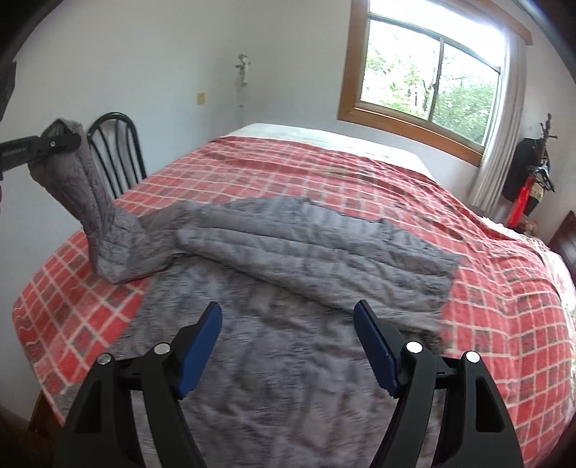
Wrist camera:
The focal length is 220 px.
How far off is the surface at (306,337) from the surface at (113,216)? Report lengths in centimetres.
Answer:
approx 45.2 cm
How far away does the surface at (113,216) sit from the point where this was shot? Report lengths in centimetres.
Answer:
The camera is 36.8 cm from the surface at (113,216).
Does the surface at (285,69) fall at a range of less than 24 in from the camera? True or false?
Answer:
False
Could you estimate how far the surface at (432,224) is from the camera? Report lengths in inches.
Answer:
Approximately 18.5 in.
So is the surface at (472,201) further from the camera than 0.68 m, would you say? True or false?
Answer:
True
